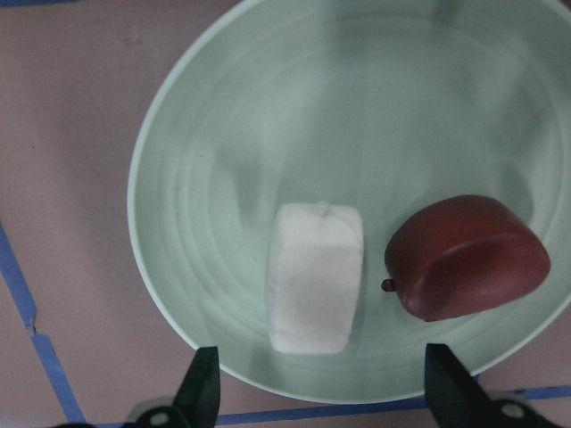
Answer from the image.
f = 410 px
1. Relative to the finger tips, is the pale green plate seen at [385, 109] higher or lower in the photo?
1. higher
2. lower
1. higher
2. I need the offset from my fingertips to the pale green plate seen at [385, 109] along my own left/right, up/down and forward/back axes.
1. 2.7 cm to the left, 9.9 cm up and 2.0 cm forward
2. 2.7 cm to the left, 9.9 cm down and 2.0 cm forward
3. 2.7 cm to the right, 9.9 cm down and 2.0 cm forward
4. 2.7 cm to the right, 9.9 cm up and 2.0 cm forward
4. 2.7 cm to the right, 9.9 cm up and 2.0 cm forward
